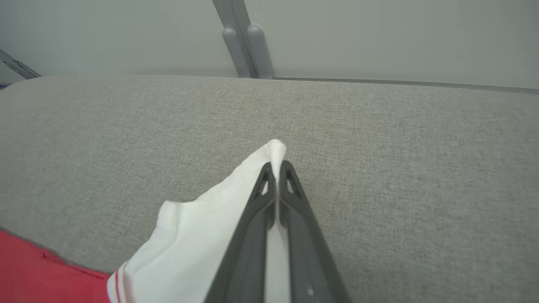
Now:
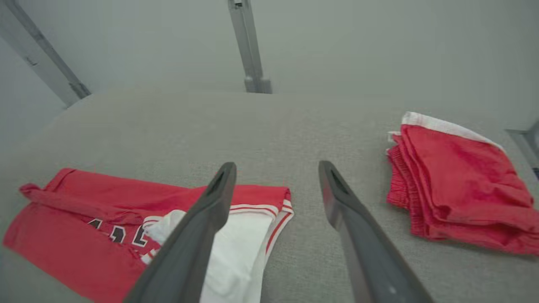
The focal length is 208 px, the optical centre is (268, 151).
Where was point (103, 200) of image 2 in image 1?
out of view
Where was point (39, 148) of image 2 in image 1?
out of view
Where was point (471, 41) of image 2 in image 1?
out of view
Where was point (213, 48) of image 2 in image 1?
out of view
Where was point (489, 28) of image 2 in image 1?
out of view
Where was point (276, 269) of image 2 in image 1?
out of view
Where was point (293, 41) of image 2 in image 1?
out of view
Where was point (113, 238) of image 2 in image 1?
out of view
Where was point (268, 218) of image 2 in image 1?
out of view
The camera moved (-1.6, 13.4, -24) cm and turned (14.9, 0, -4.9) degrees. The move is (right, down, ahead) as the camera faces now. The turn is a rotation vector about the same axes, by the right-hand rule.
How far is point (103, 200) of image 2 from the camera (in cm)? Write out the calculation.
Same point in image 1: out of view, so can't triangulate
Depth ≈ 32.6 cm
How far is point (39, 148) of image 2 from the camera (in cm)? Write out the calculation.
Same point in image 1: out of view, so can't triangulate
Depth ≈ 47.8 cm
